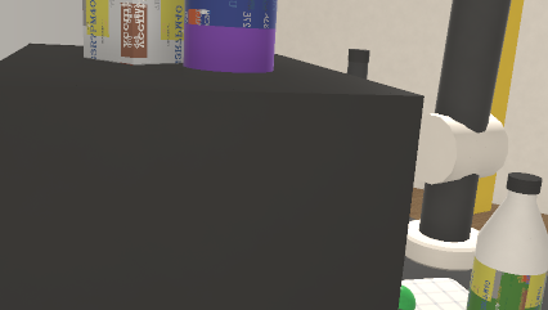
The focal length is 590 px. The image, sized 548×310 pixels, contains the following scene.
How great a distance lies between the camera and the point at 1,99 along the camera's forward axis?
36.5cm

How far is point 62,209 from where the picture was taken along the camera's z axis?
391mm

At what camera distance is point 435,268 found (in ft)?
2.756

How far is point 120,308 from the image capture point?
41.9 cm

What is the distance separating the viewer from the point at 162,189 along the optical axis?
406 millimetres

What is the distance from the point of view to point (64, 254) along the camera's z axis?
39.8 centimetres

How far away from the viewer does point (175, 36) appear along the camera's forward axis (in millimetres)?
580

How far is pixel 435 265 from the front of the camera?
836mm

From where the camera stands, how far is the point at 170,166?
0.404 metres
